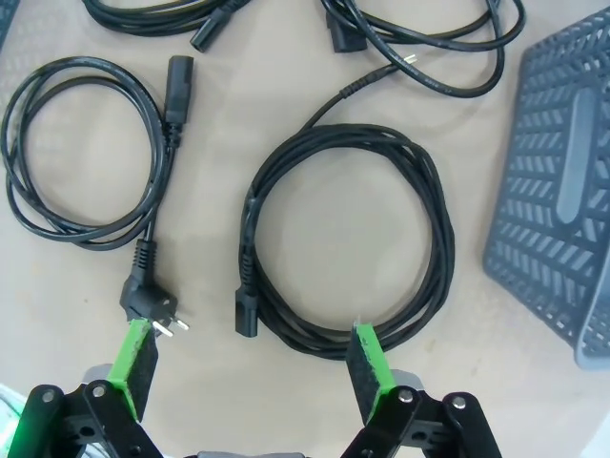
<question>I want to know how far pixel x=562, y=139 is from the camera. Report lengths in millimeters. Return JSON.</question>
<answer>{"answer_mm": 165}</answer>
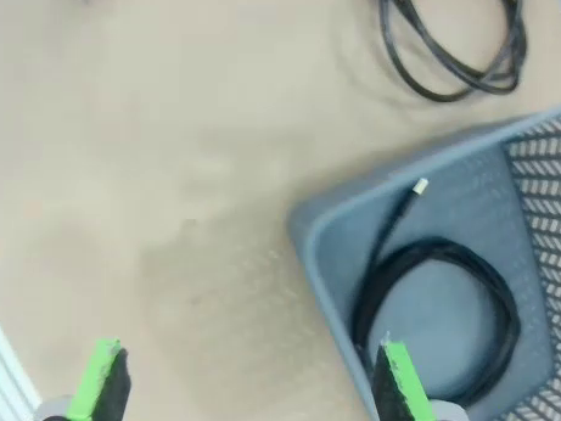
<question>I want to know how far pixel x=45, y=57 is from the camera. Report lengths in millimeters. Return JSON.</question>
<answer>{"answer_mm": 297}</answer>
